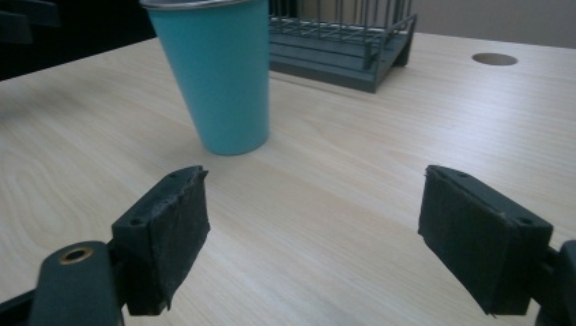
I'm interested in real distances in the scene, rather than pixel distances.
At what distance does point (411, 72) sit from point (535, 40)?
1.35 m

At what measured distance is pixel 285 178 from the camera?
0.21 m

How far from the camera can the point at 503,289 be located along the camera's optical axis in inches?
2.63

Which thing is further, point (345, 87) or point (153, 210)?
point (345, 87)

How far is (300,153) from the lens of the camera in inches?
9.29

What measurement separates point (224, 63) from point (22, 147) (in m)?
0.22

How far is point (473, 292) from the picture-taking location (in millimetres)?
74

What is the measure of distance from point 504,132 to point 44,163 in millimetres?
383

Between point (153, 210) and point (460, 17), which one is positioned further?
point (460, 17)

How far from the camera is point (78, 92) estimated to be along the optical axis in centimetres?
37.1

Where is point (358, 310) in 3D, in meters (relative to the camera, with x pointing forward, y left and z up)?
(0.134, -0.032, -0.067)

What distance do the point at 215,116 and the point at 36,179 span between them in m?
0.15

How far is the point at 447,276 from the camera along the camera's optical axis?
14.4cm

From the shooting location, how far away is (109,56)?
1.609 feet

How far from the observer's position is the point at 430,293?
13.8cm

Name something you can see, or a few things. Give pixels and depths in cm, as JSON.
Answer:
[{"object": "cup", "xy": [218, 74], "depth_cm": 19.1}]

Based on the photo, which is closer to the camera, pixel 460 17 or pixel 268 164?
pixel 268 164

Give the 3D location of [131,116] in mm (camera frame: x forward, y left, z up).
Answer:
(307, 164, 48)
